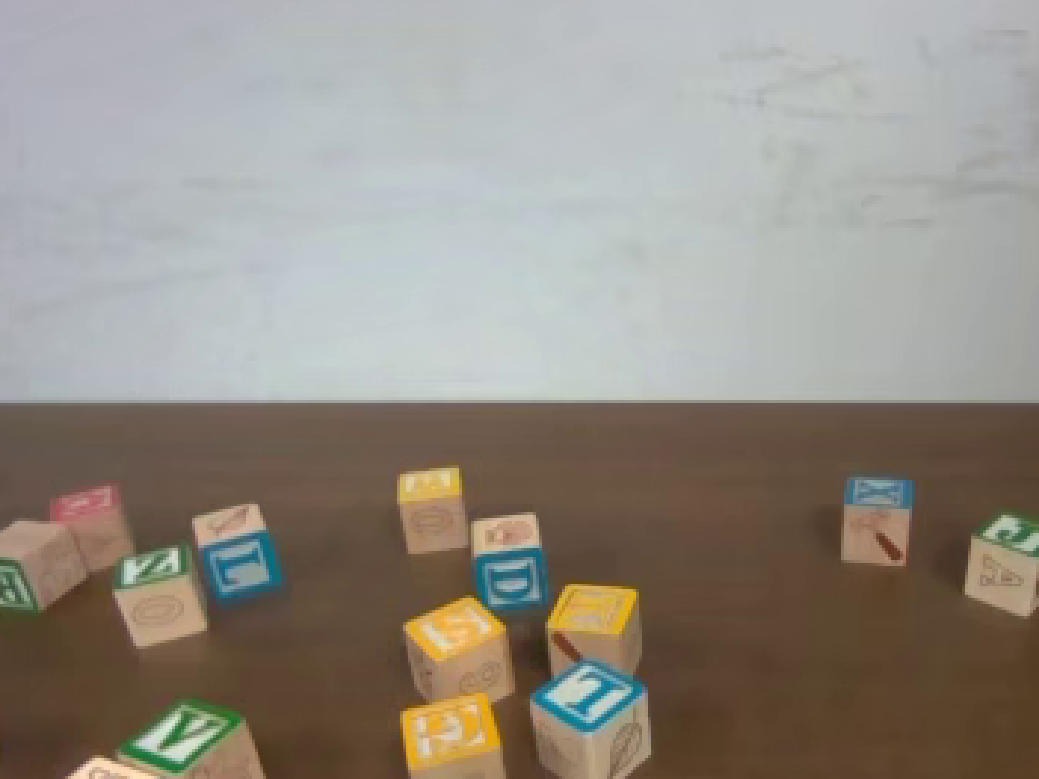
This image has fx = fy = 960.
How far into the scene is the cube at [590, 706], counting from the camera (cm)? ~32.6 cm
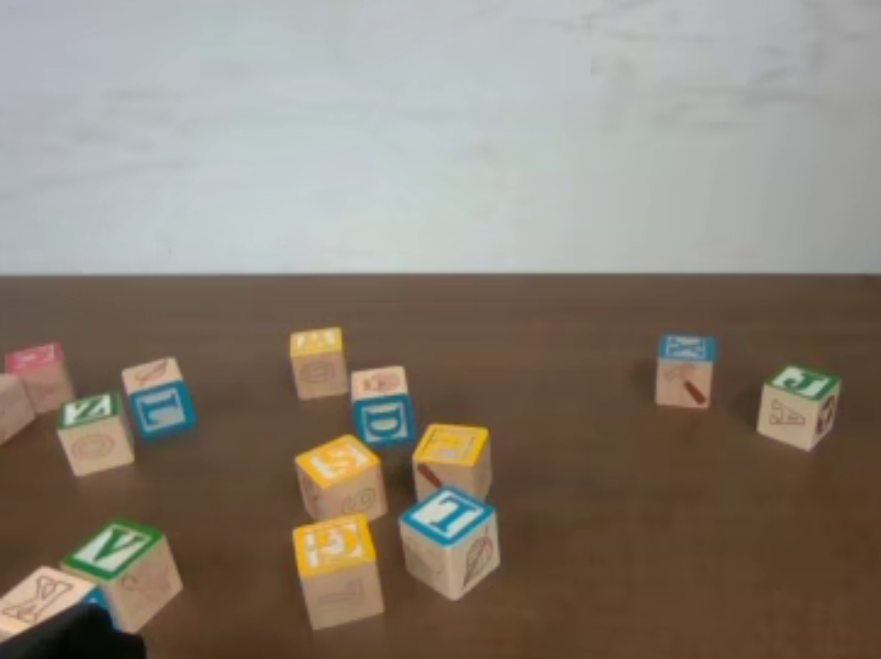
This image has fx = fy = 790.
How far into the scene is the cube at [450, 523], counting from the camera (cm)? ~32.7 cm
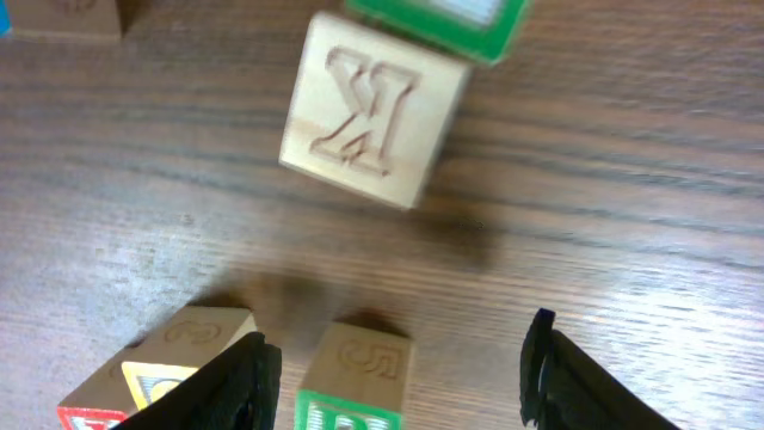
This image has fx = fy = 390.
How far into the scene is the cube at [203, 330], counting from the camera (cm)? ~13.0 cm
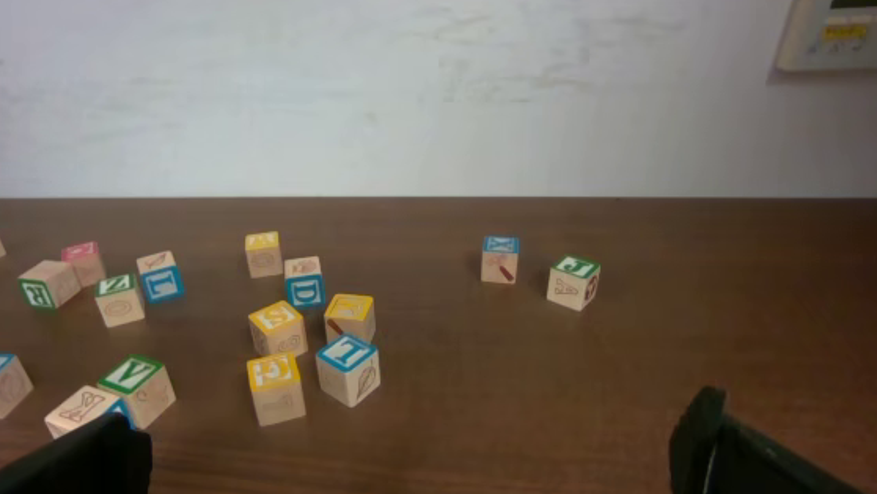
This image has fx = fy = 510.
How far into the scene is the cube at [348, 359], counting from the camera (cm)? ~32.5 cm
